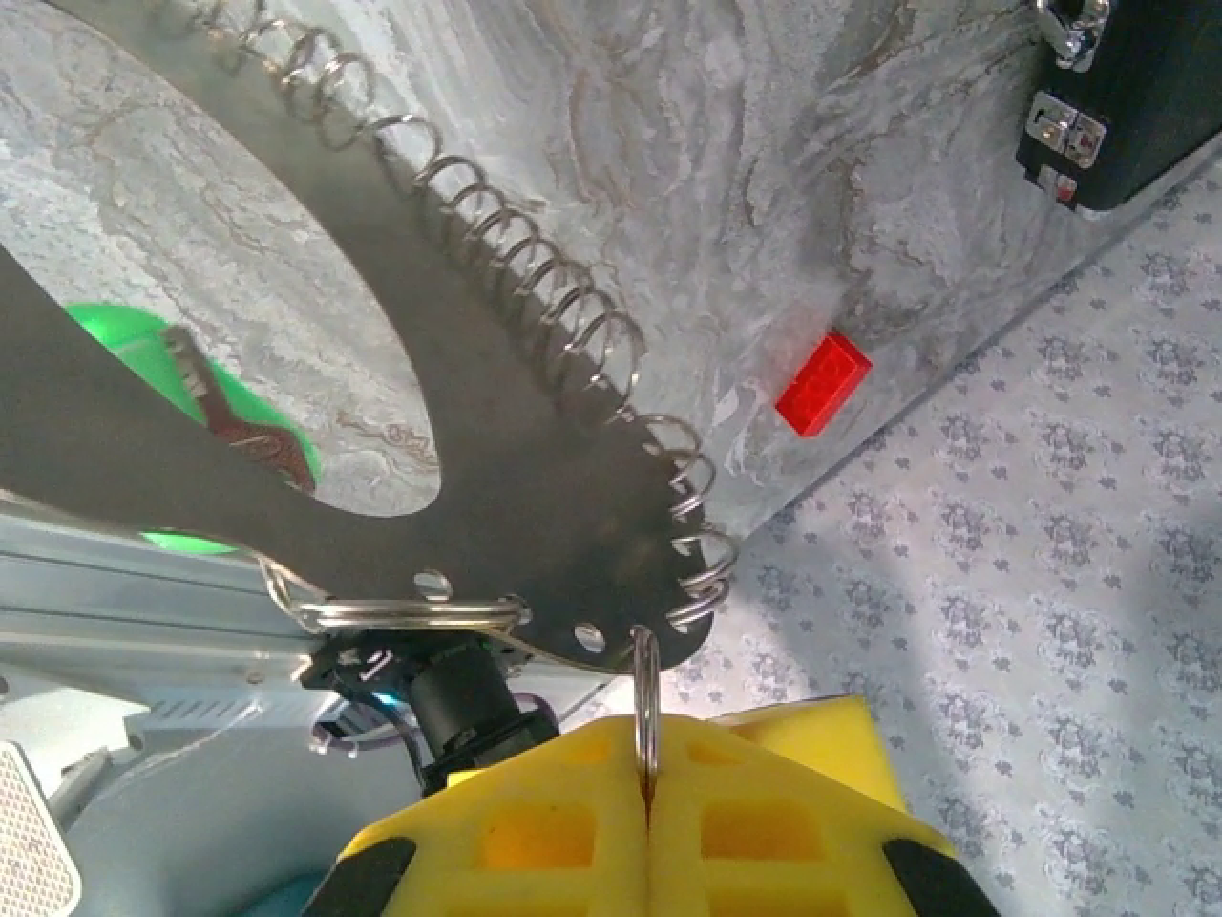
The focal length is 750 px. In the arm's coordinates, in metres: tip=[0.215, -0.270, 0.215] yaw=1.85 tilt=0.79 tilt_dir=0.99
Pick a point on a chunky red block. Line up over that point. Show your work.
Chunky red block: at (837, 367)
Where the gripper would land: (180, 28)
Gap right in the image ≈ 0.269 m
Gap up in the image ≈ -0.282 m
Image right, in the arm's axes = (cos(yaw), sin(yaw)) = (cos(1.85), sin(1.85)) = (-0.276, 0.961)
Image up, in the arm's axes = (-sin(yaw), cos(yaw)) = (-0.961, -0.276)
Move = gap right × image right + gap up × image up = 0.269 × (-0.276, 0.961) + (-0.282) × (-0.961, -0.276) = (0.197, 0.336) m
Goal = tip + move = (0.215, -0.270) + (0.197, 0.336) = (0.412, 0.066) m
Length of the move = √(0.197² + 0.336²) = 0.389 m
Lined up already (within 0.02 m)? 0.389 ≥ 0.02, so no
